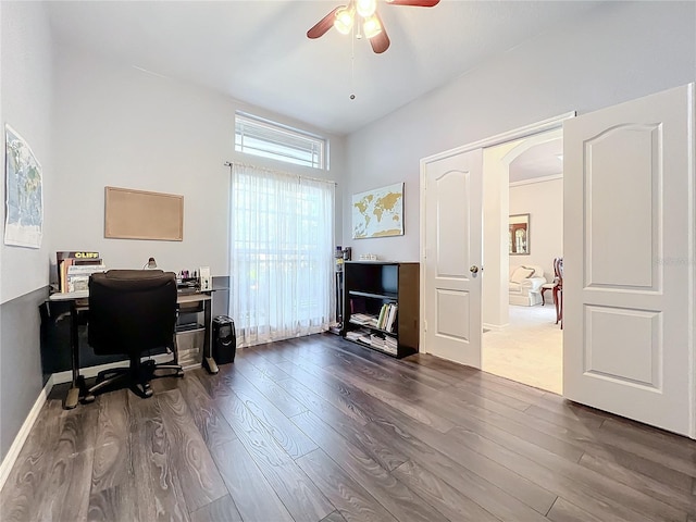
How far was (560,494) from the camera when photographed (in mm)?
1315

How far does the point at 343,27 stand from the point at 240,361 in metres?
2.95

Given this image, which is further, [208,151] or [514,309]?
[514,309]

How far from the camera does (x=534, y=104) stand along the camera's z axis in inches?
98.4

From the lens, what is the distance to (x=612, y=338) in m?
2.02

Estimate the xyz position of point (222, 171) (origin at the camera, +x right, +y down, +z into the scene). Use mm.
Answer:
(-1427, -1019, 3398)

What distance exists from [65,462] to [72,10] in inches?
120

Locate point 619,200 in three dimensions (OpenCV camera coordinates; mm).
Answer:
(1809, -402, 1994)

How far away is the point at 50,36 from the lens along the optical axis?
7.85 feet

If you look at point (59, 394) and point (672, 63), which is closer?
point (672, 63)

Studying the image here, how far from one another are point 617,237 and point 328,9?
8.53 feet

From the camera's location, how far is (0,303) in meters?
1.39

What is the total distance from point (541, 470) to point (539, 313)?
189 inches

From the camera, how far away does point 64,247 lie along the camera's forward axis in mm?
2555

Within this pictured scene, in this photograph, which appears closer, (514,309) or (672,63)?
(672,63)

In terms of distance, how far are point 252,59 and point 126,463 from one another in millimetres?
3168

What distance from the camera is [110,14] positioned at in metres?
2.28

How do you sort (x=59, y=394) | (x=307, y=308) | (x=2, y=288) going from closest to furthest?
1. (x=2, y=288)
2. (x=59, y=394)
3. (x=307, y=308)

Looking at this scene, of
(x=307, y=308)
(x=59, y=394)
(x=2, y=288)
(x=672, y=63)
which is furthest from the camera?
(x=307, y=308)

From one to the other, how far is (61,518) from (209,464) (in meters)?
0.54

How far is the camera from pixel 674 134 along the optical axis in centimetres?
179

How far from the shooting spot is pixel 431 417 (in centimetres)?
197

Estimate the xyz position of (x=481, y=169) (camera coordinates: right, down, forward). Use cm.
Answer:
(127, -88, 286)
